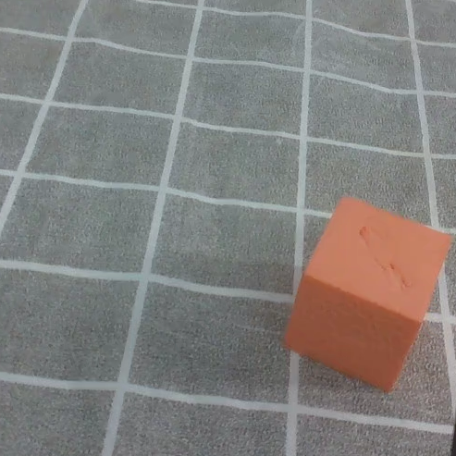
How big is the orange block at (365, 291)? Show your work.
Real size ≈ 5.0 cm
Edge pixels: (334, 368), (397, 216)
Size in pixels = √((397 − 334)² + (368 − 216)²) = 165 px
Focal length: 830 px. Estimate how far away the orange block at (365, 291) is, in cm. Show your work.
Distance = focal length × real size / size in pixels = 830 × 5.0 / 165 = 25.2 cm
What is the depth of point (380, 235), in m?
0.247
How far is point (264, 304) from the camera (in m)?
0.274
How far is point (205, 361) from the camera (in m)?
0.255
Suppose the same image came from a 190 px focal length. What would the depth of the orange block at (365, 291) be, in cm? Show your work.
Distance = focal length × real size / size in pixels = 190 × 5.0 / 165 = 5.8 cm
